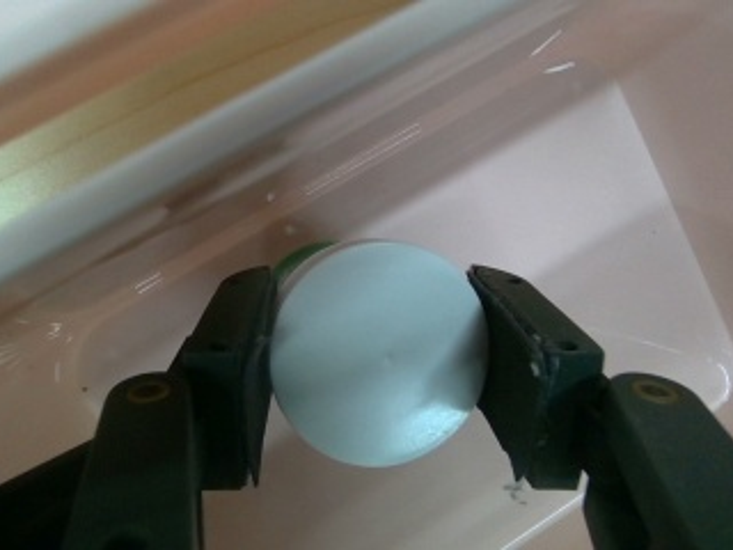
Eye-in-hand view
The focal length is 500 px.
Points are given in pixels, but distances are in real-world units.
Measure point (147,296) to point (422,175), straight line. Don't use digits. -> nine centimetres
How much distance separates the camera from point (447,202)? Don't use digits. -> seventeen centimetres
Now find how far point (447,202) is from point (88,271). Don't use digits. -> eleven centimetres
